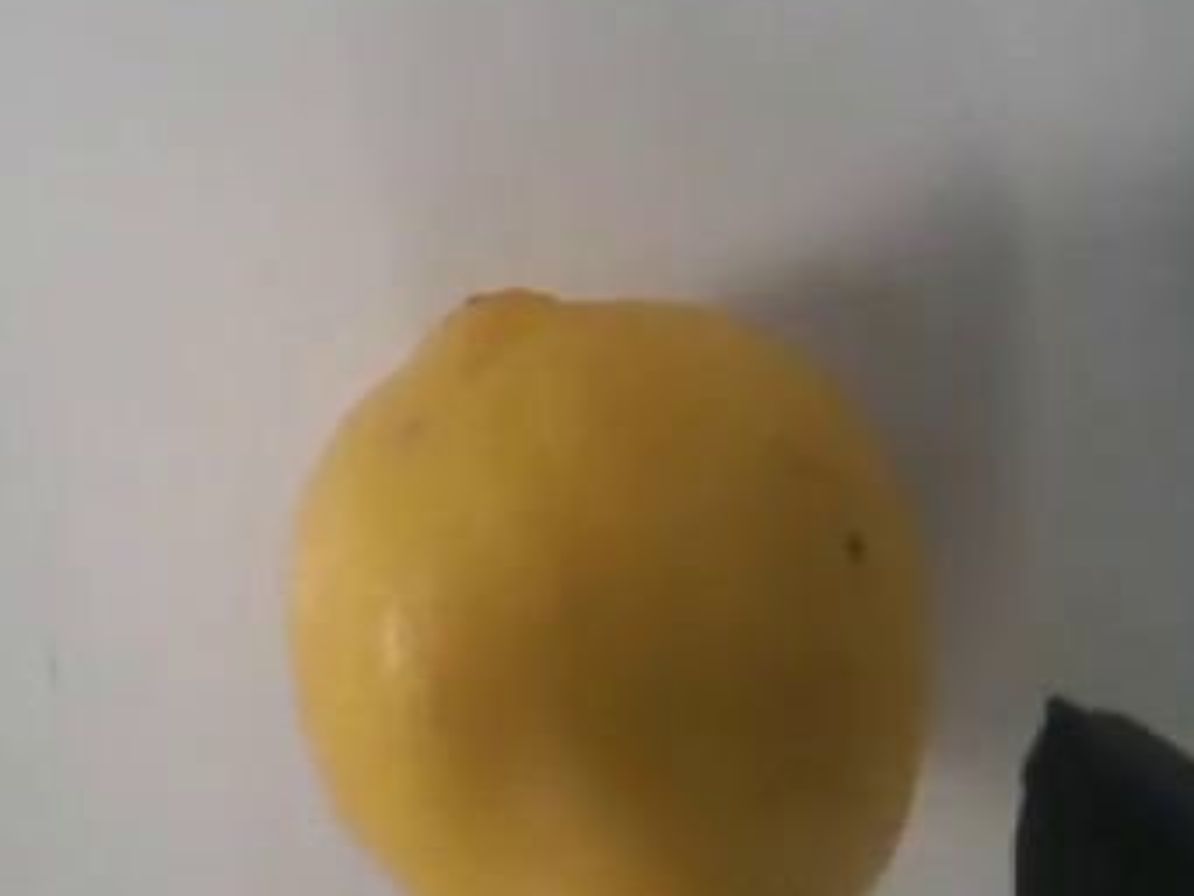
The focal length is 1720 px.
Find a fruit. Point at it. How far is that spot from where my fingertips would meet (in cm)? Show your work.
Where the fingertips would meet: at (465, 835), depth ≈ 12.0 cm
Fruit: at (614, 652), depth ≈ 13.4 cm
Ahead = object depth - fingertip depth = 13.4 - 12.0 = 1.4 cm
Right of the fingertips ≈ 1.2 cm
Down from the fingertips ≈ -1.0 cm
Straight-line distance = √(ahead² + right² + down²) = √(1.4² + 1.2² + (-1.0)²) = 2.1 cm
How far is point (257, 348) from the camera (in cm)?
18.9
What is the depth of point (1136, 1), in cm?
17.1
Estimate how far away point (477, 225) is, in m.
0.184
